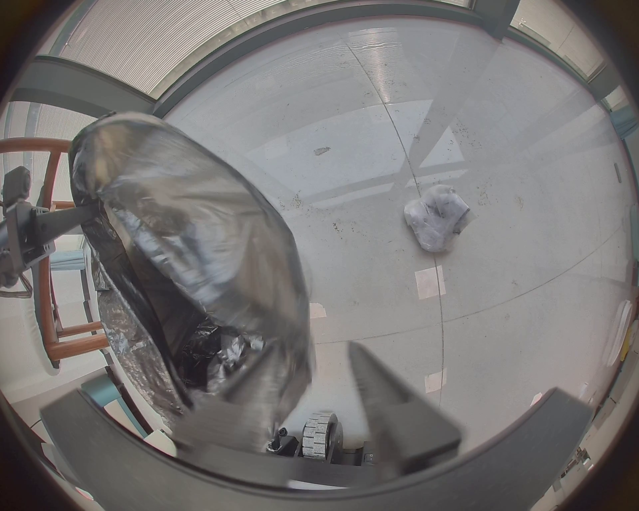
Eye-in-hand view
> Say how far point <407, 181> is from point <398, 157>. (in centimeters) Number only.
5.1
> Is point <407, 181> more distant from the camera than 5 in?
Yes
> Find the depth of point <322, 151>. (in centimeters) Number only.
31.9
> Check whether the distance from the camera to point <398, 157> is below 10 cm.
No
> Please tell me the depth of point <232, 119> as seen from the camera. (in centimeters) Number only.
36.3
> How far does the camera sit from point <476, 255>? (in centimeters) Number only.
26.6
